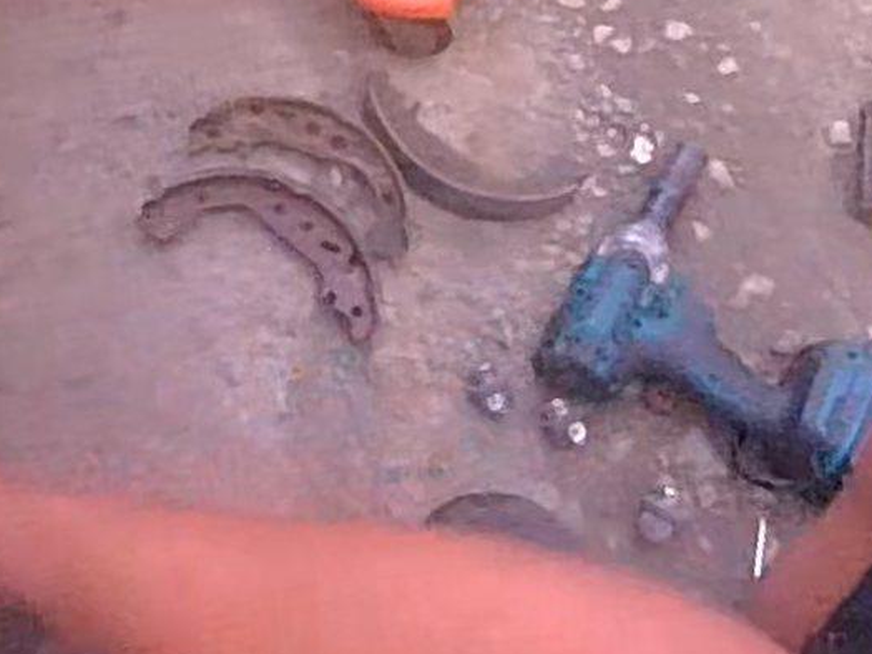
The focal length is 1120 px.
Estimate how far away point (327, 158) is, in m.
0.79
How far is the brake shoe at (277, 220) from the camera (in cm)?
78.0
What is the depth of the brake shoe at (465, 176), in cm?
80.4
